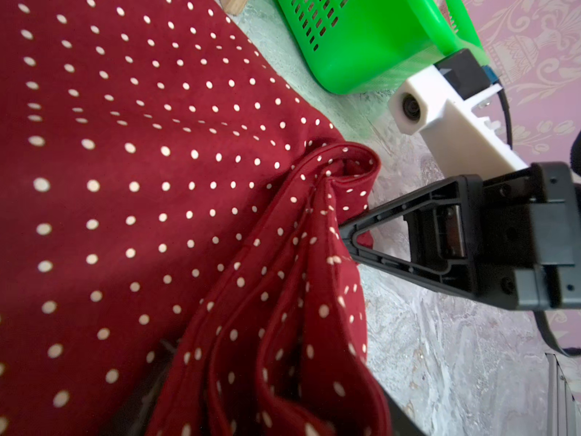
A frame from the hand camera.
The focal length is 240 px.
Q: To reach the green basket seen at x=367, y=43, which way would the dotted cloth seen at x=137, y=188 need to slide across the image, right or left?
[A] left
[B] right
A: B
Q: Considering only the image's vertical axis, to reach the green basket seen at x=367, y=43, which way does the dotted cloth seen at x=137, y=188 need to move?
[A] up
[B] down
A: A
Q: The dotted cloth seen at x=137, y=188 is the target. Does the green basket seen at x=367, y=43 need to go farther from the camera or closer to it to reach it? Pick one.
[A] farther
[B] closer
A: B
